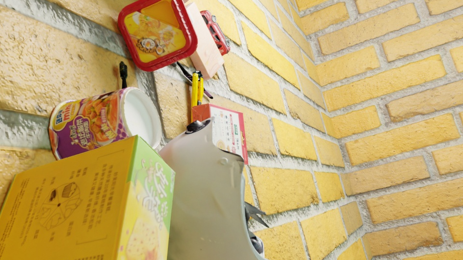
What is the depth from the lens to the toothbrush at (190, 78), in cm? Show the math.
Edges: (174, 64), (213, 98)
Actual span across the view ≈ 10.9 cm
Span in pixels = √((213 - 174)² + (98 - 64)²) = 52 px
Focal length ≈ 450 px
Distance from the camera = focal length · actual span / span in pixels = 450 · 10.9 / 52 = 94.3 cm
